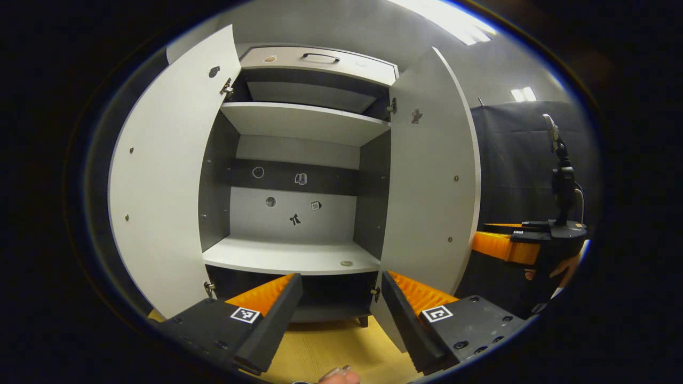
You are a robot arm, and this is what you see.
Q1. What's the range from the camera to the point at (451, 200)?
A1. From where the picture was taken, the point at (451, 200) is about 23.9 cm away.

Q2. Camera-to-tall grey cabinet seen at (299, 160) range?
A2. The tall grey cabinet seen at (299, 160) is at a depth of 63.0 cm.

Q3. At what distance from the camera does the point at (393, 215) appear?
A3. The point at (393, 215) lies at roughly 40.4 cm from the camera.

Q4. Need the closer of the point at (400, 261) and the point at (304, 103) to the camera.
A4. Measured from the camera, the closer of the point at (400, 261) and the point at (304, 103) is the point at (400, 261).

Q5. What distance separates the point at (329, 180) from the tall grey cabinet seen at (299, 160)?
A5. From the point at (329, 180) to the tall grey cabinet seen at (299, 160) it is 14.9 cm.

